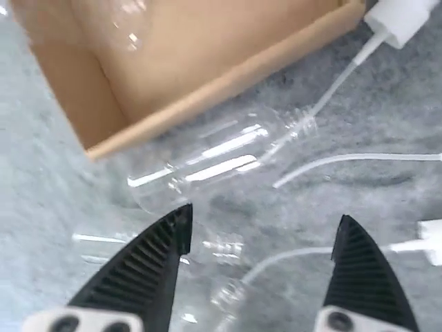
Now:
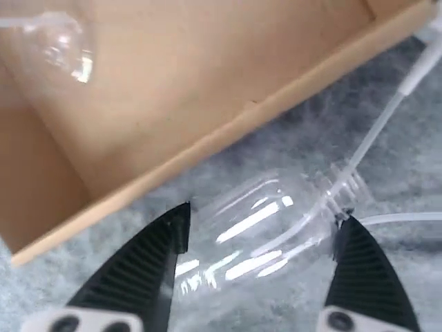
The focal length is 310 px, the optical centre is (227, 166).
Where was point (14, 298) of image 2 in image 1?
[64, 218]
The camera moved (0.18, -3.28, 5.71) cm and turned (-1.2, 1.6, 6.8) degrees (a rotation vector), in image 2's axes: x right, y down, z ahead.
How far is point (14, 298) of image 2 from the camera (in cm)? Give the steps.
In image 1: (64, 218)
Lens distortion: small
With the camera's turn undone = (64, 218) rotated by (1.2, -1.6, -6.8) degrees = (61, 232)
Shift in y = 232 - 298 = -66 px
Pixels from centre = 232 - 166 = 66 px
Depth = (focal length · move down - pixels from centre · move ahead) / shift = (310 · (-3.28) - 66 · 5.71) / (-66) = (-1016.8 - 376.86) / (-66) = -1393.66 / (-66) = 21.1 cm
